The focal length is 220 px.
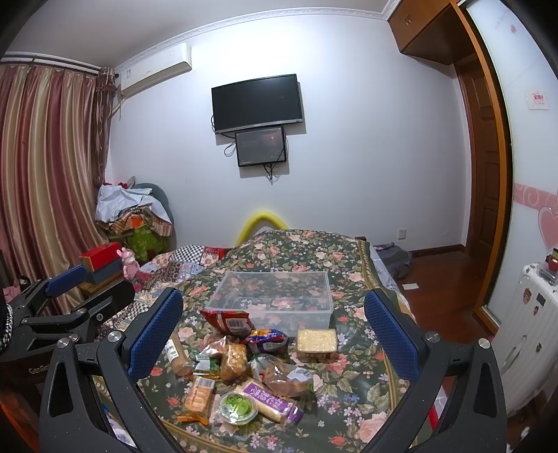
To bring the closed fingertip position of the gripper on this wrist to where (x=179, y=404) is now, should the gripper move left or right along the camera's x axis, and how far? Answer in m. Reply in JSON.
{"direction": "left", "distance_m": 0.153}

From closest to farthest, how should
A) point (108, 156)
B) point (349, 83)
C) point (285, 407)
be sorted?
point (285, 407) → point (349, 83) → point (108, 156)

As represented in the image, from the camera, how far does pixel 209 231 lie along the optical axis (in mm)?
1929

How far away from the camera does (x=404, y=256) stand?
4.859 feet

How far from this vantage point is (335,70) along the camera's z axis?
1.384 meters

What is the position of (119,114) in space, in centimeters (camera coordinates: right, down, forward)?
(-168.8, -129.0, 166.4)

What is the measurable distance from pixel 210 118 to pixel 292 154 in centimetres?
78.2

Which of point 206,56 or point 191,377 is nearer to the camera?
point 191,377

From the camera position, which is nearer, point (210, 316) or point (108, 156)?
point (210, 316)

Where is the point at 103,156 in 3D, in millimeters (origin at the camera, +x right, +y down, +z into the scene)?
(-1801, -798, 1654)

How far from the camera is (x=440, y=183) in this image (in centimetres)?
155.4

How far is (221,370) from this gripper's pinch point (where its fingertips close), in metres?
0.275

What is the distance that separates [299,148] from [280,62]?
31.76 inches

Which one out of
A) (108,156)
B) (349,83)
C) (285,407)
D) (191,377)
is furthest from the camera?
(108,156)

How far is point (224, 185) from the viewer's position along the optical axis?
1795 millimetres

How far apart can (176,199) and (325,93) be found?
1.625m

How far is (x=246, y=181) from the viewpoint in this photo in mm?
1769

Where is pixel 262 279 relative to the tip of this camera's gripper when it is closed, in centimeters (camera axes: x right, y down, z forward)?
(-2.8, 8.3, 40.4)

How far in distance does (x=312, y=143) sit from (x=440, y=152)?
125.9cm

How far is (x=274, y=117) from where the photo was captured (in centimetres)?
152.3

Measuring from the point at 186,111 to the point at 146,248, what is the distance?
1.270 meters

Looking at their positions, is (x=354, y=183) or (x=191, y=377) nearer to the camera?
(x=191, y=377)

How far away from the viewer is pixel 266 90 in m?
1.456

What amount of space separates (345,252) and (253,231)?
1.119 m

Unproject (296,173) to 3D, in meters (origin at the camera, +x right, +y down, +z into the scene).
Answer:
(0.194, -0.470, 1.706)

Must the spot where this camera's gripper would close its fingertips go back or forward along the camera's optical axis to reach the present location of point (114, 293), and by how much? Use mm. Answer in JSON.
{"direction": "back", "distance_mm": 20}

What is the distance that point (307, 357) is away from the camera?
13.68 inches
